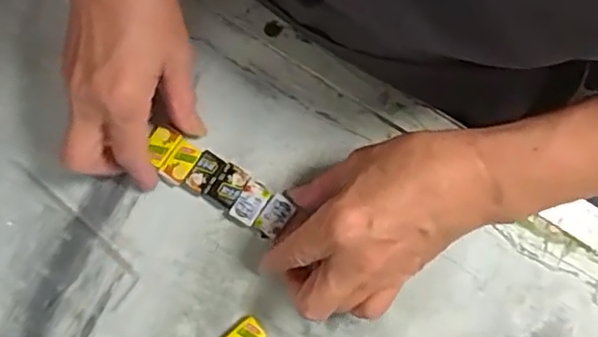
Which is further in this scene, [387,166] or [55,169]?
[55,169]

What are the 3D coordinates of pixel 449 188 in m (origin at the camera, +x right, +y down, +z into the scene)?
(0.078, 0.009, 0.321)

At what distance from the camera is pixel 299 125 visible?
1.346ft

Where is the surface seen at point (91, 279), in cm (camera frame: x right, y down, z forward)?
(-13.1, 6.8, 39.7)

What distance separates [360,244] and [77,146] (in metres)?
0.170

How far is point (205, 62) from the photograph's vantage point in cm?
40.5

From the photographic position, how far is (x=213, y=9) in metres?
0.414

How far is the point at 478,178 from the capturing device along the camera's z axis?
31.8cm

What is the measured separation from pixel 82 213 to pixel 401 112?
21.9cm

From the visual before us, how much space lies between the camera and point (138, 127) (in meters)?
0.346

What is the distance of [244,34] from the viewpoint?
0.415 meters

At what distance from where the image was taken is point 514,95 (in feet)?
1.354

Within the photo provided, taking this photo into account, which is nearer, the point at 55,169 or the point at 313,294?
the point at 313,294

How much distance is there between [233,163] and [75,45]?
0.126 m

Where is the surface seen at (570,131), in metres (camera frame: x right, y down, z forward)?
(0.137, -0.020, 0.310)

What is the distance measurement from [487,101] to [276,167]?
0.497 ft

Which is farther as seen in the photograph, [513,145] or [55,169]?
[55,169]

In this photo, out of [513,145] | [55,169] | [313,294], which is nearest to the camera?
[513,145]

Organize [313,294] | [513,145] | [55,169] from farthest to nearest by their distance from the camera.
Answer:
[55,169], [313,294], [513,145]

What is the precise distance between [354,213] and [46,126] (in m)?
0.224

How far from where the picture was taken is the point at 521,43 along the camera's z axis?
0.896 feet

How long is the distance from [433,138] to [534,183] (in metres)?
0.055

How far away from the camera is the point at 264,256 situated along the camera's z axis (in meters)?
0.396
